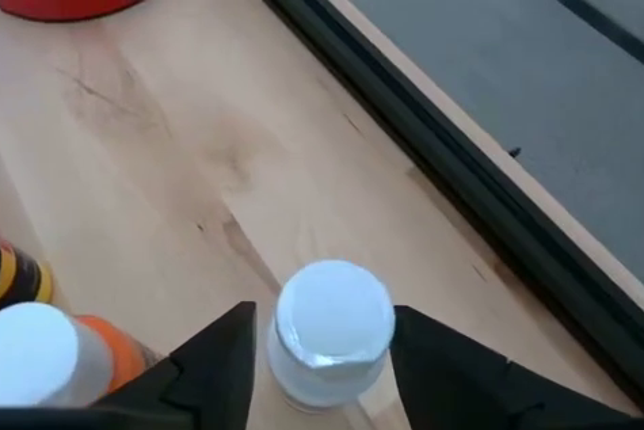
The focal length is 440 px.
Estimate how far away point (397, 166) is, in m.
0.230
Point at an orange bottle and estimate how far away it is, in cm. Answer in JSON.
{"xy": [54, 356], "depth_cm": 9.7}
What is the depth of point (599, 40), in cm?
143.9
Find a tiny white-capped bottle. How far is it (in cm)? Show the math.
Location: (334, 326)
Endpoints: (272, 317), (388, 352)
Span in pixels = √((388 - 272)² + (352 - 317)²) = 121 px
True span ≈ 2.7 cm
Distance from the camera = focal length · true span / span in pixels = 440 · 2.7 / 121 = 9.8 cm
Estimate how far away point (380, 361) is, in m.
0.103
